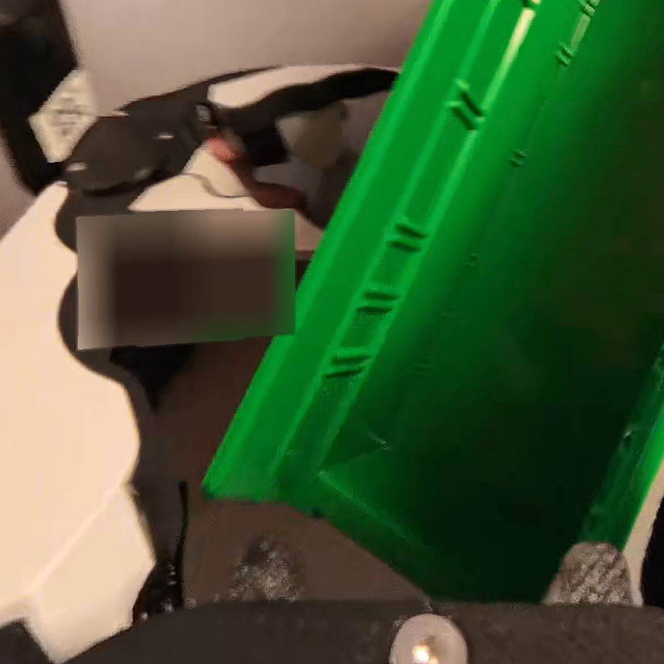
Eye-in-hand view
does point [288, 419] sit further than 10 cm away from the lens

yes

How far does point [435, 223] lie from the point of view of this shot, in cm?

I'd say 21.9 cm.

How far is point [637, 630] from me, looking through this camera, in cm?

I'd estimate 5.5 cm.

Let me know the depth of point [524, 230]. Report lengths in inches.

Point [524, 230] sits about 9.5 in away.

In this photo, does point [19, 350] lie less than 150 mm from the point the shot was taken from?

yes

